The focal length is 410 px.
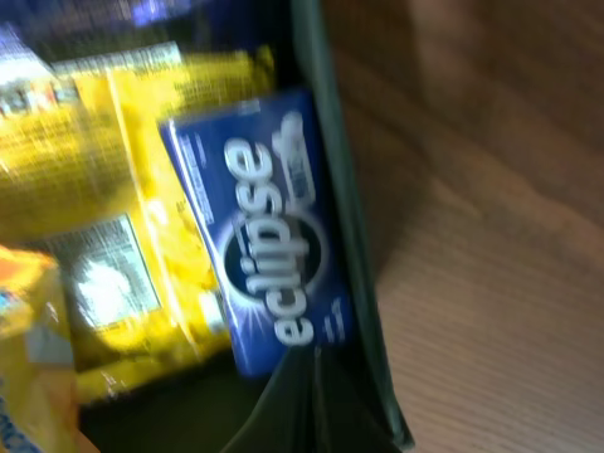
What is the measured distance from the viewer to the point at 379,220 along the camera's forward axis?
0.17 metres

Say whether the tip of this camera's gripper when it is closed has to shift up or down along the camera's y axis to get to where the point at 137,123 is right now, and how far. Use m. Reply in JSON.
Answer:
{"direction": "up", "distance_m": 0.066}

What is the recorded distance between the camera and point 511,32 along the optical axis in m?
0.15

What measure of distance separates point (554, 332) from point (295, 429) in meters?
0.17

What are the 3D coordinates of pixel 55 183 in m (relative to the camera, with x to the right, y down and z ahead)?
(-0.073, -0.013, 0.121)

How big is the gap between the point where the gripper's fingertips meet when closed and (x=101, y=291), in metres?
0.08

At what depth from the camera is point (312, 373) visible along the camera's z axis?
0.08 metres

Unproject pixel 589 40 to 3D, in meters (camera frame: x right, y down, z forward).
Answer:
(0.113, -0.073, 0.156)

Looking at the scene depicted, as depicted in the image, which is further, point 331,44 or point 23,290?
point 331,44

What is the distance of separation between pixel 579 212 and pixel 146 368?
18.4 centimetres

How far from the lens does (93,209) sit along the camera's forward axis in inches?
4.92

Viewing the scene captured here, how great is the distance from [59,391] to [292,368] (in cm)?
8.6

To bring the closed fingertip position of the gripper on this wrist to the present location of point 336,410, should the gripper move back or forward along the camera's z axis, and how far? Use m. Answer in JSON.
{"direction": "back", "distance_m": 0.030}

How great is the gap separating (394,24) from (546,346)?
155 mm

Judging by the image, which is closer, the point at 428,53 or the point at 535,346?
the point at 428,53

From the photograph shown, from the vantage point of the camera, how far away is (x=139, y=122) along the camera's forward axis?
0.12m

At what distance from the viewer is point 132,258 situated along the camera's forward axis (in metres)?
0.13

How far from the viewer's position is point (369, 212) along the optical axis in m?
0.17

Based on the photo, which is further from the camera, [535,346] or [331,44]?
[535,346]

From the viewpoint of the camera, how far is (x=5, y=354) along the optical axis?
0.11 m

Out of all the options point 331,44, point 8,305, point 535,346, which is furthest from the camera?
point 535,346

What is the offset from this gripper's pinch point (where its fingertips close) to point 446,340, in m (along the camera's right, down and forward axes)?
(0.063, 0.016, 0.086)

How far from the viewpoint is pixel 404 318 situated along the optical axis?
178mm

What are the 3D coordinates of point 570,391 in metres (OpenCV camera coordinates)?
(0.127, 0.078, 0.189)

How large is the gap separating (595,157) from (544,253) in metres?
0.04

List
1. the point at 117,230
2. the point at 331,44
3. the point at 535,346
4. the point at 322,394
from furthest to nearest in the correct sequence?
1. the point at 535,346
2. the point at 331,44
3. the point at 117,230
4. the point at 322,394

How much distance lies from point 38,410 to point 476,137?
0.17 m
